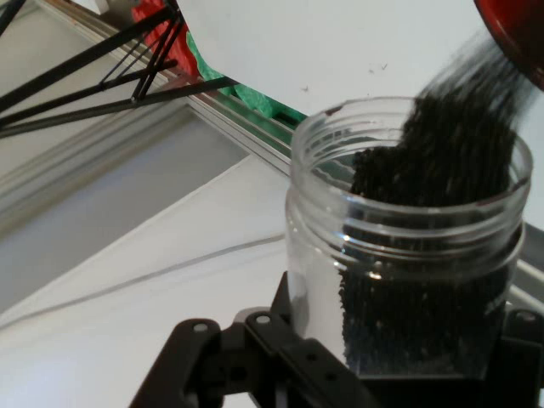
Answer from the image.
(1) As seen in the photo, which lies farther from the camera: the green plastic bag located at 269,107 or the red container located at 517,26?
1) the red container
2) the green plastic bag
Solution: 2)
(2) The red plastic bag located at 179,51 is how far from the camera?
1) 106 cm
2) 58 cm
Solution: 1)
